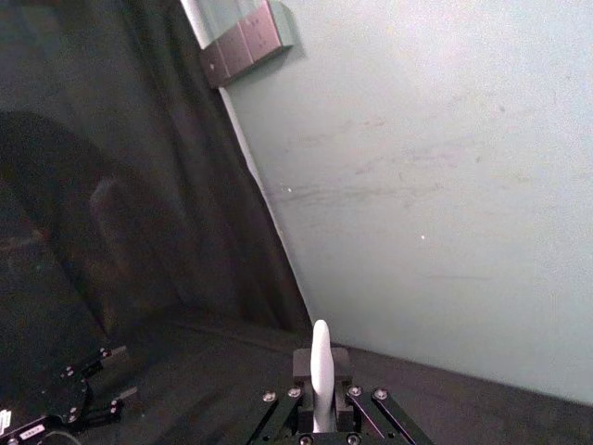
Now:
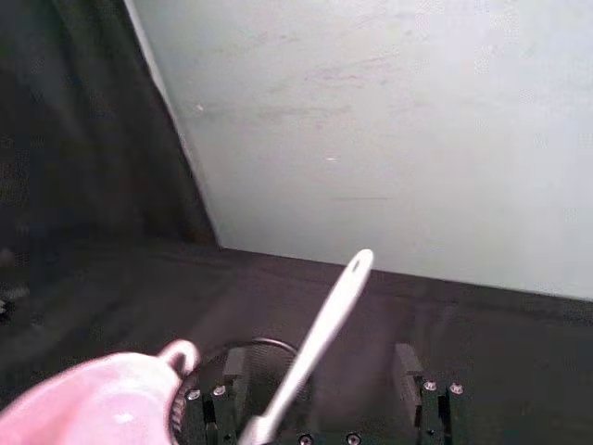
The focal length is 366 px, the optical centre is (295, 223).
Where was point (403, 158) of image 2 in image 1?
[508, 237]
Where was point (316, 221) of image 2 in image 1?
[411, 300]
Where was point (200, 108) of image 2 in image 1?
[290, 190]
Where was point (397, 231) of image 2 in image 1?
[507, 315]
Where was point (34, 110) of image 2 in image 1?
[150, 204]
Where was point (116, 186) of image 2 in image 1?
[214, 266]
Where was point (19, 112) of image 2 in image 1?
[139, 206]
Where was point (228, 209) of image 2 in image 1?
[318, 286]
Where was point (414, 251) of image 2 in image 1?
[531, 339]
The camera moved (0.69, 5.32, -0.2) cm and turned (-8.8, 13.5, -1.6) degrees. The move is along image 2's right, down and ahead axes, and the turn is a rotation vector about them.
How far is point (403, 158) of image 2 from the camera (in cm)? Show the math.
Match in image 1: (508, 237)
Lens distortion: small
Corrected for the turn = (508, 237) rotated by (8.8, -13.5, 1.6) degrees = (406, 186)
Parallax in y = 186 - 158 = 28 px
Pixels from centre = 186 - 223 = -37 px
Depth = (focal length * move down - pixels from centre * move ahead) / parallax = (366 * 5.32 - (-37) * (-0.2)) / 28 = (1947.12 - 7.4) / 28 = 1939.72 / 28 = 69.3 cm
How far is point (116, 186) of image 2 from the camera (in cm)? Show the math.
Match in image 1: (214, 266)
Lens distortion: small
Corrected for the turn = (214, 266) rotated by (8.8, -13.5, 1.6) degrees = (117, 207)
Parallax in y = 207 - 186 = 21 px
Pixels from centre = 207 - 223 = -16 px
Depth = (focal length * move down - pixels from centre * move ahead) / parallax = (366 * 5.32 - (-16) * (-0.2)) / 21 = (1947.12 - 3.2) / 21 = 1943.92 / 21 = 92.6 cm
